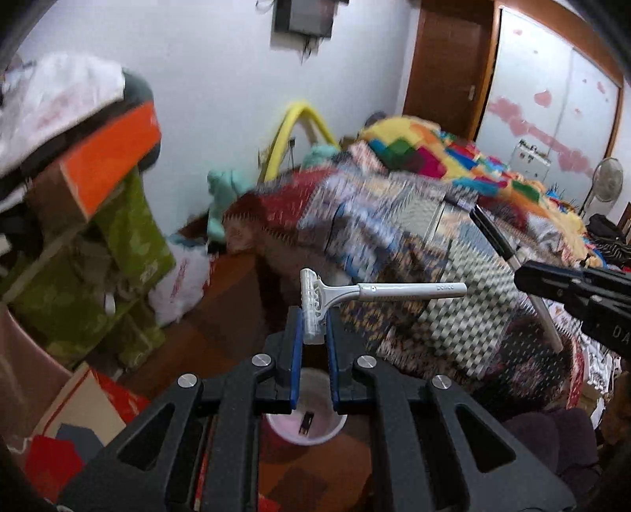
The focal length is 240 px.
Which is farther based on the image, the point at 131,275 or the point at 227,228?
the point at 227,228

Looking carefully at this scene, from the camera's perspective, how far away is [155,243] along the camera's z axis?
0.467 meters

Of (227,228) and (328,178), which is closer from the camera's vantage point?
(328,178)

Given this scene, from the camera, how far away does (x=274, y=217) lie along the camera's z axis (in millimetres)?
508

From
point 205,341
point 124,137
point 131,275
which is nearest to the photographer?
point 124,137

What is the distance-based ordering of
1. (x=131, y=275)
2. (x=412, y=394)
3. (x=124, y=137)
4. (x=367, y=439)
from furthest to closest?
1. (x=367, y=439)
2. (x=131, y=275)
3. (x=124, y=137)
4. (x=412, y=394)

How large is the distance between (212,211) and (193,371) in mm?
672

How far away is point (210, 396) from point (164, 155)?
1014mm

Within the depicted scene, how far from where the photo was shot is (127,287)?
435 millimetres

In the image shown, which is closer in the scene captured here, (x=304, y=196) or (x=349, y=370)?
(x=349, y=370)

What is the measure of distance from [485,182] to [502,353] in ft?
1.971

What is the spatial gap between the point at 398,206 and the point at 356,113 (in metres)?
1.746

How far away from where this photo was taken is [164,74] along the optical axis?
0.567m

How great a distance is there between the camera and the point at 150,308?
0.678 m

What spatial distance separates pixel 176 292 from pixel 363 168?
797 mm

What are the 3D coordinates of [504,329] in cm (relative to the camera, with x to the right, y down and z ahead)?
(38.8, 15.3, 36.9)

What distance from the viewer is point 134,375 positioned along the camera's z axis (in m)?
0.585

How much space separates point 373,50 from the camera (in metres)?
1.512

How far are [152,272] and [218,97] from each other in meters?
0.810

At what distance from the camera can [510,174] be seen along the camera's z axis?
0.950 meters

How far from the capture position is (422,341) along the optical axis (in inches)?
16.49

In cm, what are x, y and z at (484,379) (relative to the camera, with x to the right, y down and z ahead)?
(34.6, 25.4, 35.8)

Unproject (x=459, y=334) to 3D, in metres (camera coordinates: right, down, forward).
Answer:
(0.276, 0.152, 0.390)
